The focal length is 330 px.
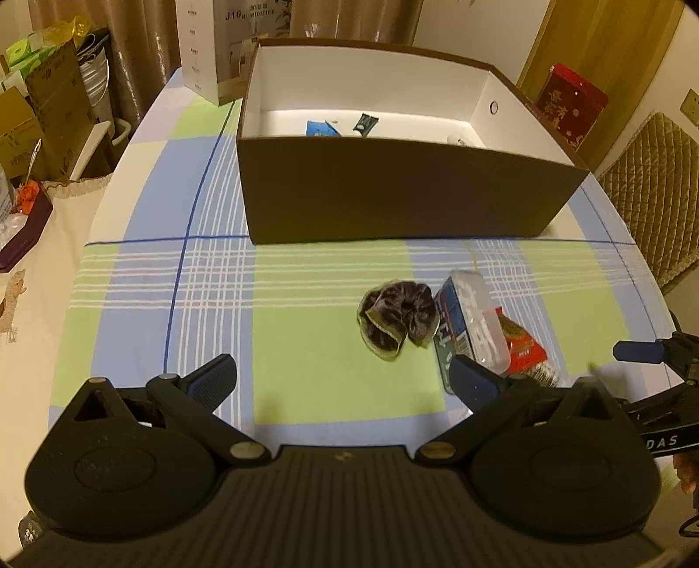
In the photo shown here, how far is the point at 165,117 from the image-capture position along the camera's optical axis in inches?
15.55

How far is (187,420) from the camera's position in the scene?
6.9 centimetres

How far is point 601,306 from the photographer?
31.1cm

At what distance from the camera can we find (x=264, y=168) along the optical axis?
0.727 ft

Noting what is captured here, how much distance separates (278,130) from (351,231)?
0.663ft

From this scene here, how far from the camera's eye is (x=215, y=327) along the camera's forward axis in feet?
0.82

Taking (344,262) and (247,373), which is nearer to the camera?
(247,373)

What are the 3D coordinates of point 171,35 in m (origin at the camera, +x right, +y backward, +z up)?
(-0.742, -0.961, 1.048)

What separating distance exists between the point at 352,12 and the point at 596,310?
143.4cm

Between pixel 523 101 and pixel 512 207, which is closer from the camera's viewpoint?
pixel 512 207

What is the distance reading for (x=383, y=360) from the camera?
252 mm

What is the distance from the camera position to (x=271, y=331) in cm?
25.4

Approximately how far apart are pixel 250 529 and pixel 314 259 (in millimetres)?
265

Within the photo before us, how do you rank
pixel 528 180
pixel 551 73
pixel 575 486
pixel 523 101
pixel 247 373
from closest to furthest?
pixel 575 486 → pixel 247 373 → pixel 528 180 → pixel 523 101 → pixel 551 73

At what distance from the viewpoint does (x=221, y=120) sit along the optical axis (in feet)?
1.30

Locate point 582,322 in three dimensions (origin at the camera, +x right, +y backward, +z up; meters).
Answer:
(0.272, -0.295, -0.051)

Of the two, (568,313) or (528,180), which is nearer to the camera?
(528,180)

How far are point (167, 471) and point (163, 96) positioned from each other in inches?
22.83

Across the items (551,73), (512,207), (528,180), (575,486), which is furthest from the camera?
(551,73)

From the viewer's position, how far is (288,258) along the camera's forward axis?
11.60 inches

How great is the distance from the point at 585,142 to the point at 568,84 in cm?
58.8

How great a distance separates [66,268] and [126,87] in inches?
44.77

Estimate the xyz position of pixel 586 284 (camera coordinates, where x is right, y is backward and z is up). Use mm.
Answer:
(307, -327, -8)
